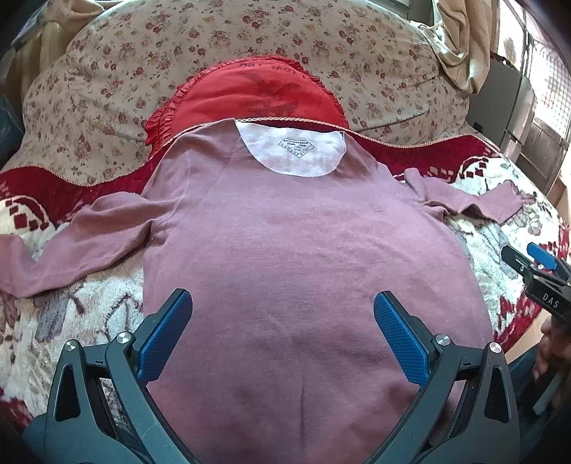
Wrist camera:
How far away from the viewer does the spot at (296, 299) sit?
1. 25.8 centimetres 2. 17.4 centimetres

2.

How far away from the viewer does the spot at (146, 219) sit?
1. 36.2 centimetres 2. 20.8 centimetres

2.

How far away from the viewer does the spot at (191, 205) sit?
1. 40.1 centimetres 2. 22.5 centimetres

2.

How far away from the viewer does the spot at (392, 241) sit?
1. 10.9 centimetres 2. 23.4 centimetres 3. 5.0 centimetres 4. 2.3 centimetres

2.

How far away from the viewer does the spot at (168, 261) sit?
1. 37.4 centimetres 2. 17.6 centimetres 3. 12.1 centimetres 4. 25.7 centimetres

2.

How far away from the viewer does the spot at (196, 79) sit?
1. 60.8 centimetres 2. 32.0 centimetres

2.

